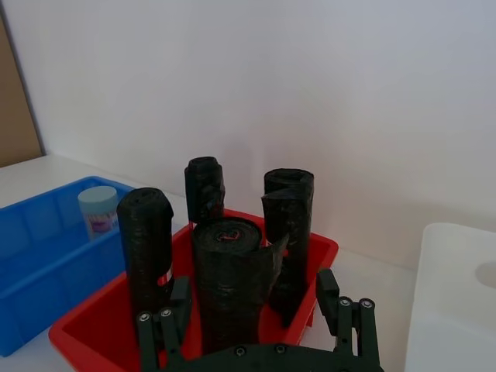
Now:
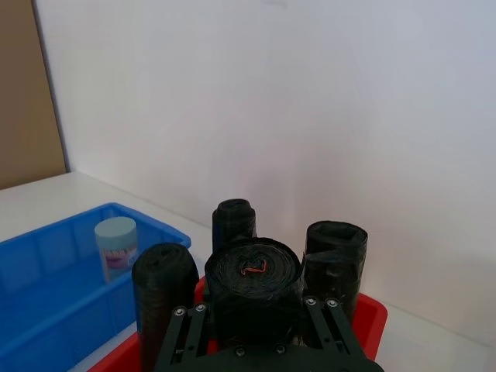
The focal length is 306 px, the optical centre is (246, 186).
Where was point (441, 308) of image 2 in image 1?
[388, 247]
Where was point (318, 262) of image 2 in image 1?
[273, 199]
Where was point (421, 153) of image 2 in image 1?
[365, 113]
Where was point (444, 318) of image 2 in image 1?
[390, 255]
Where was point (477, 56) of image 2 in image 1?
[402, 25]
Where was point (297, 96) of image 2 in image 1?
[257, 67]
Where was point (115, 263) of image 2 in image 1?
[100, 226]
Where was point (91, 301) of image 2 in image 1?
[81, 254]
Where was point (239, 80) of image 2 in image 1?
[205, 55]
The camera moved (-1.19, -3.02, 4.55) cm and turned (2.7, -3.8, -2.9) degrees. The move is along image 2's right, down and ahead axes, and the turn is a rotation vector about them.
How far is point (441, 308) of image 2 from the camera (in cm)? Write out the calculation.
Match in image 1: (388, 247)
Lens distortion: small
With the camera's turn undone = (388, 247) rotated by (-2.7, 3.8, 2.9) degrees = (411, 272)
Shift in y = 272 - 308 = -36 px
Pixels from centre = 272 - 186 = 86 px
Depth = (focal length × move down - pixels from centre × move ahead) / shift = (306 × (-3.02) - 86 × 4.55) / (-36) = (-924.12 - 391.3) / (-36) = -1315.42 / (-36) = 36.5 cm
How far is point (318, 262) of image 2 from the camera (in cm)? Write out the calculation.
Match in image 1: (273, 199)
Lens distortion: small
With the camera's turn undone = (273, 199) rotated by (-2.7, 3.8, 2.9) degrees = (293, 216)
Shift in y = 216 - 262 = -46 px
Pixels from centre = 216 - 186 = 30 px
Depth = (focal length × move down - pixels from centre × move ahead) / shift = (306 × (-3.02) - 30 × 4.55) / (-46) = (-924.12 - 136.5) / (-46) = -1060.62 / (-46) = 23.1 cm
